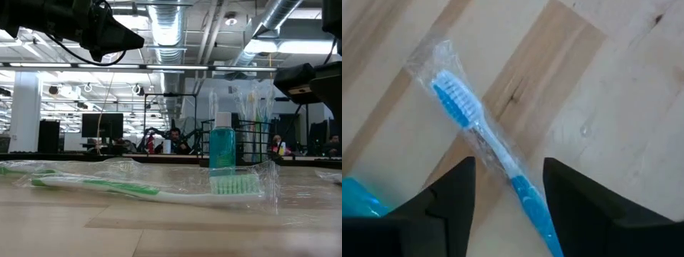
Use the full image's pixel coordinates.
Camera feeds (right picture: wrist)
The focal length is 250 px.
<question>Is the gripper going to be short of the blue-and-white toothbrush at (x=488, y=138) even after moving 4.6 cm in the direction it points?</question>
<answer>nope</answer>
